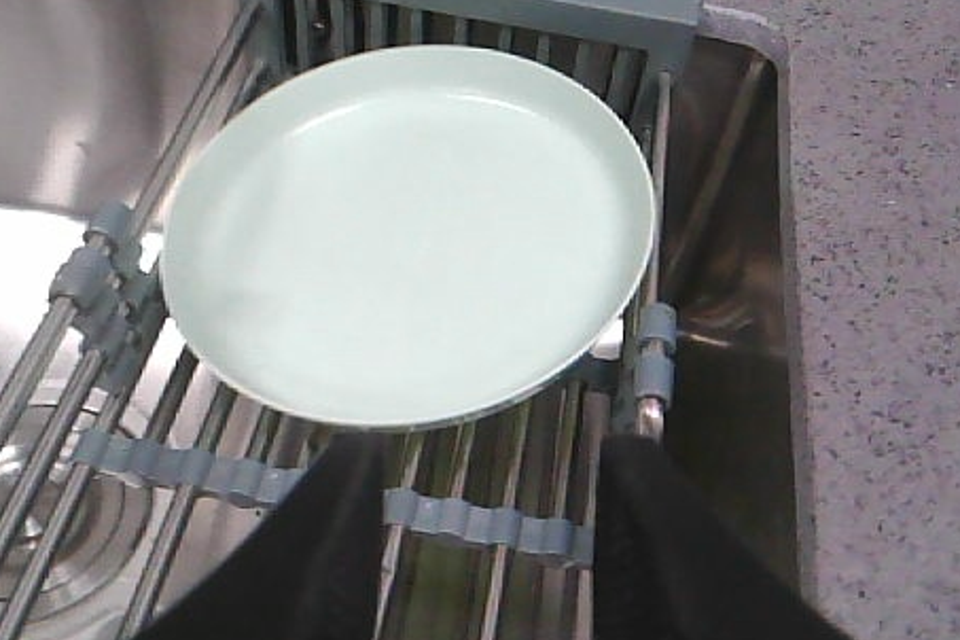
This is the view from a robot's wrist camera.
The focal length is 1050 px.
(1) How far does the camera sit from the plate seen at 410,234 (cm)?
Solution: About 40.8 cm.
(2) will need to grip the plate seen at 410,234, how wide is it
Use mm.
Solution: About 179 mm.
